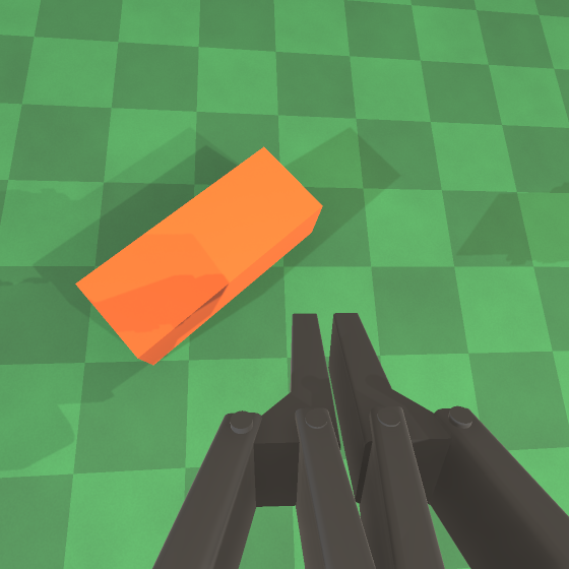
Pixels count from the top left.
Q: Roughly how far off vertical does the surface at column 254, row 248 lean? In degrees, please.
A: 90
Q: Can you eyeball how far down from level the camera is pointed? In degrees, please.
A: 72
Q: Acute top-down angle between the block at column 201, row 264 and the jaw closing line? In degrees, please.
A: 42
